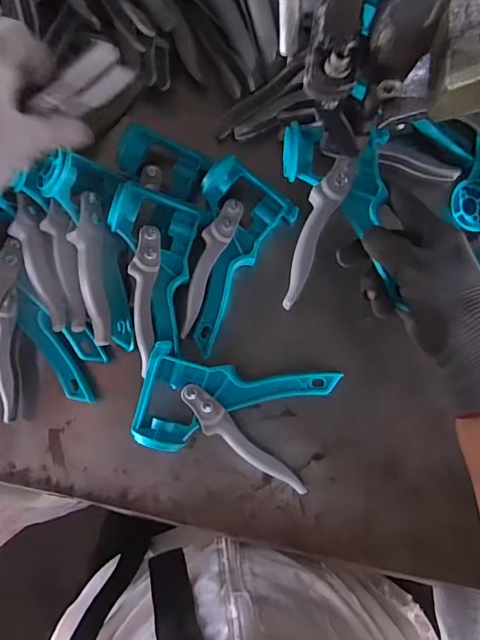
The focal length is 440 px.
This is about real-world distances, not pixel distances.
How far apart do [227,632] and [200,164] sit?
375mm

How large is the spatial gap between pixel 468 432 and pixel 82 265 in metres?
0.32

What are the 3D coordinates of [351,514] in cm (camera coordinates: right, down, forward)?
(9.4, 16.4, 36.8)

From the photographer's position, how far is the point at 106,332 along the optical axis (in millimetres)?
375

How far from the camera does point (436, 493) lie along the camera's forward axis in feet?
1.17

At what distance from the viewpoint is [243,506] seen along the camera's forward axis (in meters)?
0.37

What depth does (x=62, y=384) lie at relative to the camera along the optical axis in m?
0.39

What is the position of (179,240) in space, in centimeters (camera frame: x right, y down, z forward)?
(-5.3, -7.0, 38.6)

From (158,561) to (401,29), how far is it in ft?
1.36

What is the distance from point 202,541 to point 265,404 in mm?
156

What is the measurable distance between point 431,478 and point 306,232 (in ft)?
0.74

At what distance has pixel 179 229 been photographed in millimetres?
386

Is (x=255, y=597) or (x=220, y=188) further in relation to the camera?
(x=220, y=188)

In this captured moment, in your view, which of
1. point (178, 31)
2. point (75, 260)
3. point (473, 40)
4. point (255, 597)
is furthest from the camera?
point (178, 31)

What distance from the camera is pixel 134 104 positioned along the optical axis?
1.466 ft

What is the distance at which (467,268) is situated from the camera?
0.934ft

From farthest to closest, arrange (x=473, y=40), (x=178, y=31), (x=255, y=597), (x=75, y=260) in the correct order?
(x=178, y=31) → (x=75, y=260) → (x=255, y=597) → (x=473, y=40)

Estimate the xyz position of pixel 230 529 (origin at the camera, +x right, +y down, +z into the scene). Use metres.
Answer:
(-0.008, 0.178, 0.372)

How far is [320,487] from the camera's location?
37.3cm

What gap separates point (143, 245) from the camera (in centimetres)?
37.1

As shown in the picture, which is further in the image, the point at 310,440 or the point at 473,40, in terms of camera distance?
the point at 310,440

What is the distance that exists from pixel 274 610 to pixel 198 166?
0.37 metres

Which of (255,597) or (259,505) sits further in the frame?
(259,505)
